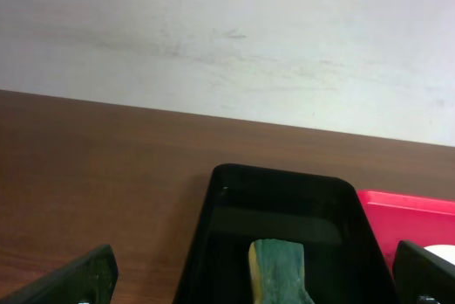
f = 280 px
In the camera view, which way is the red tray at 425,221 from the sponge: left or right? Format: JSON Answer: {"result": "right"}
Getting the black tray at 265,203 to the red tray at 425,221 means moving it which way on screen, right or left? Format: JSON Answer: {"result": "right"}
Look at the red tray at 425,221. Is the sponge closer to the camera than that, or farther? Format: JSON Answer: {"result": "closer"}
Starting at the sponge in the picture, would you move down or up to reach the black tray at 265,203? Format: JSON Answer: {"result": "up"}
